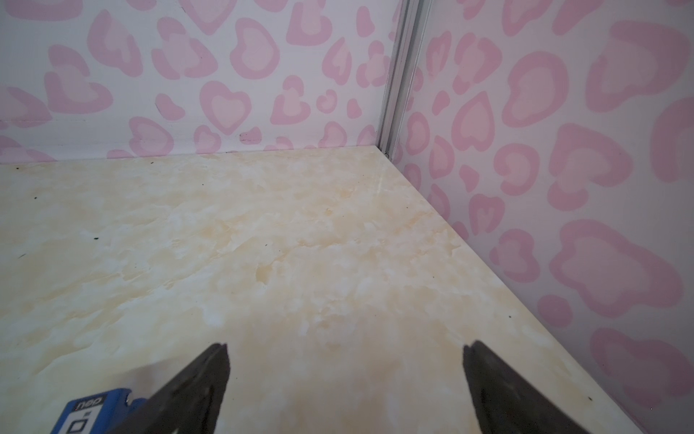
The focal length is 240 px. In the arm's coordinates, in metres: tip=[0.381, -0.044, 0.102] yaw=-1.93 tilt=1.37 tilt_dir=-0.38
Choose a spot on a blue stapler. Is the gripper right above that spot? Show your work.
Blue stapler: pixel (90, 413)
Where the gripper would land: (328, 430)
Gap right in the image ≈ -0.123 m
Gap up in the image ≈ -0.003 m
Image right, in the arm's axes = (cos(yaw), sin(yaw)) = (cos(-1.93), sin(-1.93)) = (-0.352, -0.936)
Image up, in the arm's axes = (-sin(yaw), cos(yaw)) = (0.936, -0.352)
Move = gap right · image right + gap up · image up = -0.123 · (-0.352, -0.936) + (-0.003) · (0.936, -0.352) = (0.040, 0.116) m
Goal = tip + move = (0.381, -0.044) + (0.040, 0.116) = (0.421, 0.072) m
Length of the move = √(0.040² + 0.116²) = 0.123 m
Lined up (within 0.02 m)? 0.123 ≥ 0.02, so no
